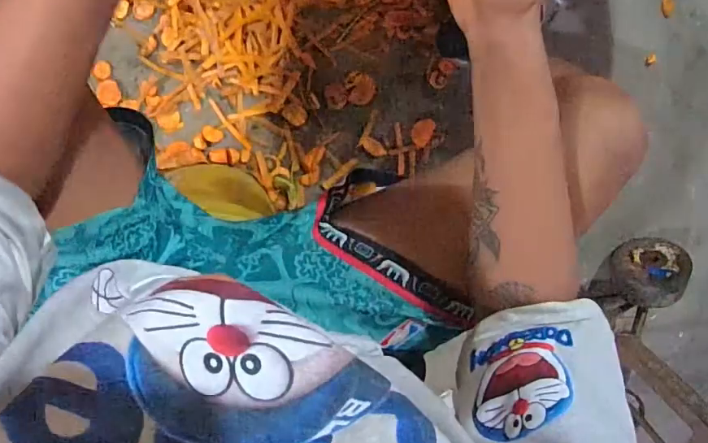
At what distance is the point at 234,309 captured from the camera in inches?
11.57

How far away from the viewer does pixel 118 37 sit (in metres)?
0.698

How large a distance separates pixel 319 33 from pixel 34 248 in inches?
24.45

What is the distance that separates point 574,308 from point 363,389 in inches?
7.38

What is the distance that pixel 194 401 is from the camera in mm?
238

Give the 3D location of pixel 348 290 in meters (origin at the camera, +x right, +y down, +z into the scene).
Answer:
(-0.003, 0.062, 0.451)

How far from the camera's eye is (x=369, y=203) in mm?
512

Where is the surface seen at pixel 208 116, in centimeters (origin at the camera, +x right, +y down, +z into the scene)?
(-23.6, -16.9, 77.7)

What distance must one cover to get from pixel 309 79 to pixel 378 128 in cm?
15.4

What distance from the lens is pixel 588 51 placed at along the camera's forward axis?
924 mm

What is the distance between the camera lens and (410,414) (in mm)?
264

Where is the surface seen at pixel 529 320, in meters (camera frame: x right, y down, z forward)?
(0.132, 0.077, 0.353)

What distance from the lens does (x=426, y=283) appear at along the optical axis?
446mm

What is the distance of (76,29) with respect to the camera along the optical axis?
8.02 inches

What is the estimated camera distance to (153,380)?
0.755 ft
